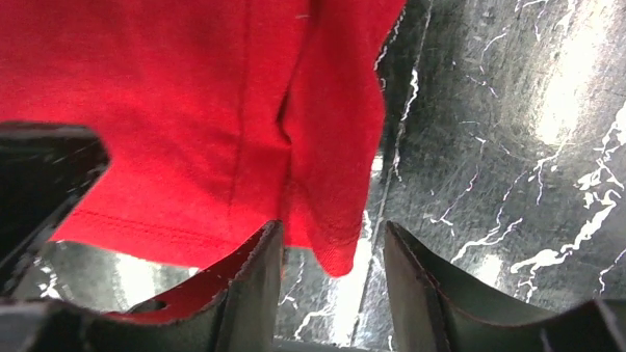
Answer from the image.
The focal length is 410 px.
The Euclidean distance from the gripper fingertips to the red cloth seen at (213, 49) is 7.4 cm.
